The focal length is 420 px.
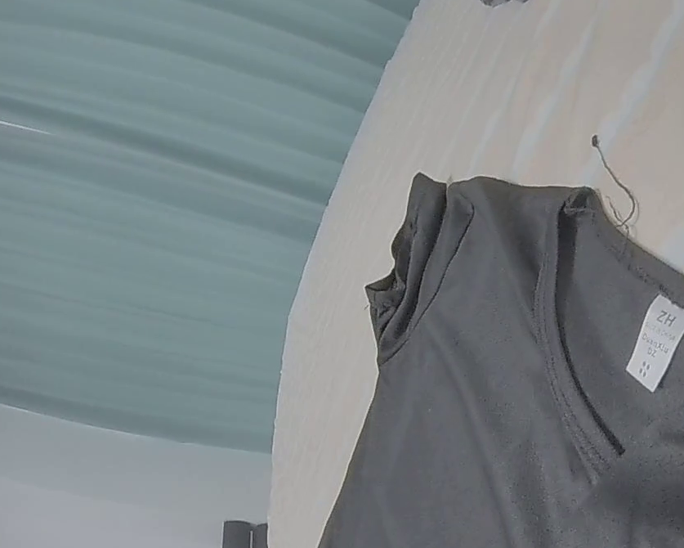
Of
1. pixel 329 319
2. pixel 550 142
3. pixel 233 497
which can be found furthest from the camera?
pixel 233 497

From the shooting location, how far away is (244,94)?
62.49 inches

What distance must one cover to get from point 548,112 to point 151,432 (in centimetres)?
274.4

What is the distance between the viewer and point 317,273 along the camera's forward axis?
1215 millimetres

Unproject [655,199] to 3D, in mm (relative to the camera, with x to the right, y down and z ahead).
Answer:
(124, -36, 142)

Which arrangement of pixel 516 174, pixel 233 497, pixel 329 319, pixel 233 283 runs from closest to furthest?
pixel 516 174 → pixel 329 319 → pixel 233 283 → pixel 233 497

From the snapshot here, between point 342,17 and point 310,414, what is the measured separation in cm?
131.2

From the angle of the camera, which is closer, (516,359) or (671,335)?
(671,335)

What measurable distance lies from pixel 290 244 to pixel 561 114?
170.6cm

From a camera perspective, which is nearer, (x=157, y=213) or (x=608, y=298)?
(x=608, y=298)

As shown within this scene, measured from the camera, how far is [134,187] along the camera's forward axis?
175.5 cm

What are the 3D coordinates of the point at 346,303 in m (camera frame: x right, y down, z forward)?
(0.007, 0.045, 0.686)

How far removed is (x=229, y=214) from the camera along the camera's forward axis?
1830 mm

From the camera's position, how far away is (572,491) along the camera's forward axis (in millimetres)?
136

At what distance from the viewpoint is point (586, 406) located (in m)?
0.139

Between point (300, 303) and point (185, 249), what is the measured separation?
2.321 ft

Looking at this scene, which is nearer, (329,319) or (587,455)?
(587,455)

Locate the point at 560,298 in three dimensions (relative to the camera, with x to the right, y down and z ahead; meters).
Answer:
(0.101, 0.009, 0.181)

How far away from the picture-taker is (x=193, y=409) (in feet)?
7.900

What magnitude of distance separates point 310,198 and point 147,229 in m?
0.698

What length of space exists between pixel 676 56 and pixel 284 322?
206.5 cm

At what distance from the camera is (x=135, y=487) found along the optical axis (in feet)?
7.490

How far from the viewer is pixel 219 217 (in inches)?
72.23
